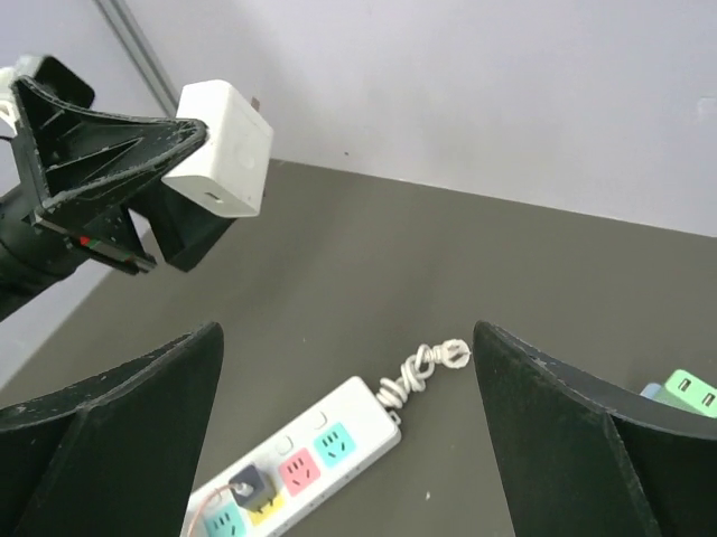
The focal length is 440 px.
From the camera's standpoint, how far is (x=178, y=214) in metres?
0.281

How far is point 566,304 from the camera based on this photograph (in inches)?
20.07

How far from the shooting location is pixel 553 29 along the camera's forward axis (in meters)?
0.427

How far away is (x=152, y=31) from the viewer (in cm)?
68.5

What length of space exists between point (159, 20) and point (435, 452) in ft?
2.352

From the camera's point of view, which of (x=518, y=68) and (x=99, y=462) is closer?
(x=99, y=462)

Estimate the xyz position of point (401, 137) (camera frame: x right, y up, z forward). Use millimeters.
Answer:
(62, 193, 626)

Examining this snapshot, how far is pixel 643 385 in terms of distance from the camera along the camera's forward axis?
1.437ft

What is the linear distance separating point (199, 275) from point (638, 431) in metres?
0.661

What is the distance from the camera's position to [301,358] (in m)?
0.538

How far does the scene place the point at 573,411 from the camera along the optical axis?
0.082 m

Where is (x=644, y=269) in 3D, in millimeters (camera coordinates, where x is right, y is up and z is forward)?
(341, 4, 517)

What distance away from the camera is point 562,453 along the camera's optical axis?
8.6 centimetres

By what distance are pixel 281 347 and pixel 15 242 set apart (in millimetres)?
343

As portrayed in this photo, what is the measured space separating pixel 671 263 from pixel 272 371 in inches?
19.44

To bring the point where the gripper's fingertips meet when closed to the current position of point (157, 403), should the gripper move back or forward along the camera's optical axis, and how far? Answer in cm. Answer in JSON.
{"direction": "back", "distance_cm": 5.1}

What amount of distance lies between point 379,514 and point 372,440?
68 mm

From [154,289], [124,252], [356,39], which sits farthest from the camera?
[154,289]

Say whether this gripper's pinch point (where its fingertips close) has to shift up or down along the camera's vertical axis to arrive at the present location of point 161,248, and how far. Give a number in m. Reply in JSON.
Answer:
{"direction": "up", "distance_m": 0.035}

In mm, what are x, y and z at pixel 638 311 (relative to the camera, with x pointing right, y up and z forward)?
(313, -44, 487)

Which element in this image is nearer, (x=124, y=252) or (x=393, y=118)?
(x=124, y=252)

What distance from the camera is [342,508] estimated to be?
42.5cm

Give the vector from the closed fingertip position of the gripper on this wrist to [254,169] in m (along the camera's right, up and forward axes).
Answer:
(-0.056, 0.079, 0.104)

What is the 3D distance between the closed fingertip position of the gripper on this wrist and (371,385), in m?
0.366

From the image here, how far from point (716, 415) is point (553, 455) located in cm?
36.0

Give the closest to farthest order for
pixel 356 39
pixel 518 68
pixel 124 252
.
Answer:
1. pixel 124 252
2. pixel 518 68
3. pixel 356 39

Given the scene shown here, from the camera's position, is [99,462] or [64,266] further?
[64,266]
